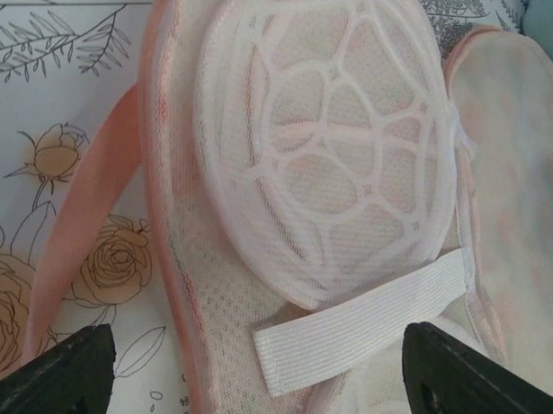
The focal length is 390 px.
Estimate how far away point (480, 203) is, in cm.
24.5
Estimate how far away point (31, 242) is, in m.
0.117
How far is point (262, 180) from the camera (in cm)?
15.2
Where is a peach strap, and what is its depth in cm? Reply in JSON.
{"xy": [109, 164], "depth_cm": 13.1}
